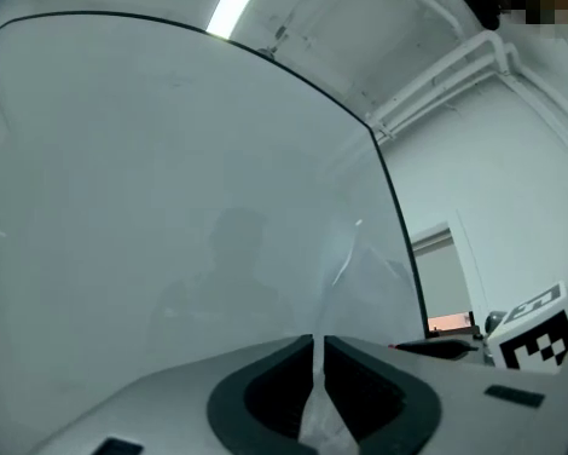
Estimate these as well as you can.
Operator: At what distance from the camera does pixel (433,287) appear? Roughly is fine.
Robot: The depth is 47 in.
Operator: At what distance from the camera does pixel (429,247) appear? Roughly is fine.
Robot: The depth is 52 in.
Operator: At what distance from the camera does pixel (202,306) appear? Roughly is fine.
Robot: The depth is 5 in.
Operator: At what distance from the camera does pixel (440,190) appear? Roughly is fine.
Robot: The depth is 47 in.
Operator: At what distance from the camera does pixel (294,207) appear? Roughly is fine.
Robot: The depth is 8 in.
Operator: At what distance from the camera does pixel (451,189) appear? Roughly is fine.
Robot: The depth is 43 in.
